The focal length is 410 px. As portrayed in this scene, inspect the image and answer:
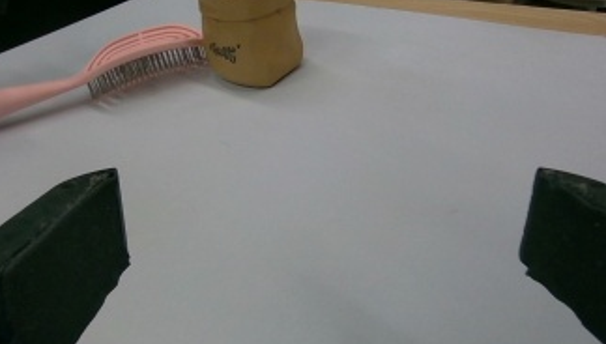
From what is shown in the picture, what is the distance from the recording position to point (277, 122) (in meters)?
0.289

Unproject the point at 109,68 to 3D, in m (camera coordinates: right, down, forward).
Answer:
(-0.170, -0.091, 0.345)

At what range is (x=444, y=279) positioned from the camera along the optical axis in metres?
0.178

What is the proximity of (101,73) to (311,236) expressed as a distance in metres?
0.258

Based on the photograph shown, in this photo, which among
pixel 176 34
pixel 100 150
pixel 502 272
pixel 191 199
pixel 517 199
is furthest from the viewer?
pixel 176 34

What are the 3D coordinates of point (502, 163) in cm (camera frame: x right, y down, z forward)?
(10.8, -0.5, 22.5)

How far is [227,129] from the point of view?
0.956 ft

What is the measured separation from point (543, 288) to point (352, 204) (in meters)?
0.091

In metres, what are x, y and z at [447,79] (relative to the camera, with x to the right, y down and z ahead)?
(0.106, -0.068, 0.299)

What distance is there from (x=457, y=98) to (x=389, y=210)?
0.114 m

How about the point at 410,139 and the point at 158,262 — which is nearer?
the point at 158,262

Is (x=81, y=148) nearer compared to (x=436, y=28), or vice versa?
(x=81, y=148)

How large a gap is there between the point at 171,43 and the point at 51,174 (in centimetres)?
14.5

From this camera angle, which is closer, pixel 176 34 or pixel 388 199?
pixel 388 199

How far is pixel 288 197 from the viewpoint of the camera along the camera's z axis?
23.0 centimetres

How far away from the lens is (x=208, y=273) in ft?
0.650

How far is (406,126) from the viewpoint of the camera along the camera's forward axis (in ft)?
0.865

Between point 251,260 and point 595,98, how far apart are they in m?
0.233

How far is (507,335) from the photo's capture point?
0.157 m

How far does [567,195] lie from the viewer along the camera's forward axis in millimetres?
82

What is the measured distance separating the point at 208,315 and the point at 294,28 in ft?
0.753

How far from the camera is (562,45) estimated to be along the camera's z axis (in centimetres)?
31.2

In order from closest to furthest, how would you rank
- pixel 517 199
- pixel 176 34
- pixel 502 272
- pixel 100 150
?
pixel 502 272 → pixel 517 199 → pixel 100 150 → pixel 176 34
